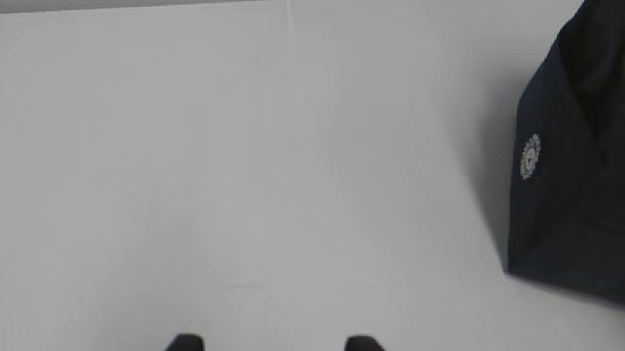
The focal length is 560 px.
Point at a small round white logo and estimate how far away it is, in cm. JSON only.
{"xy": [530, 155], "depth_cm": 42.2}
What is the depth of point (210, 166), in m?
0.497
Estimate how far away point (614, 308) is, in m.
0.399
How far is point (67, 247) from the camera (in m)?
0.436
